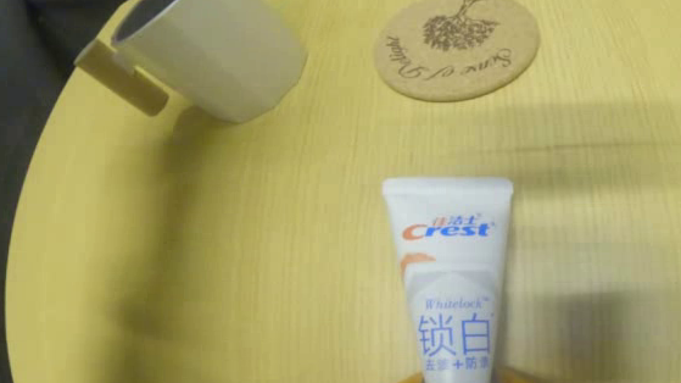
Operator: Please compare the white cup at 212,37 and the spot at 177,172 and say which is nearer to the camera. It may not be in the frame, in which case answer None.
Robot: the white cup at 212,37
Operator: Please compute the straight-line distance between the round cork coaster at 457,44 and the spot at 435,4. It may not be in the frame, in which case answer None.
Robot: 4.7cm
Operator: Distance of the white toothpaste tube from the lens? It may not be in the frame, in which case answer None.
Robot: 12.4cm
